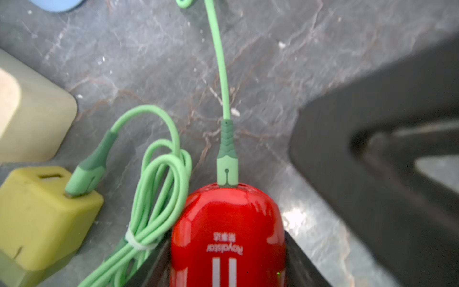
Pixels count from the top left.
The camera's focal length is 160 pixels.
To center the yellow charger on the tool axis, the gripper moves 9.1 centimetres left and 2.4 centimetres up.
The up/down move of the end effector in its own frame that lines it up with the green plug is 4.4 centimetres up.
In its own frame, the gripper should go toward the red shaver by 0.0 centimetres left and 3.1 centimetres up.
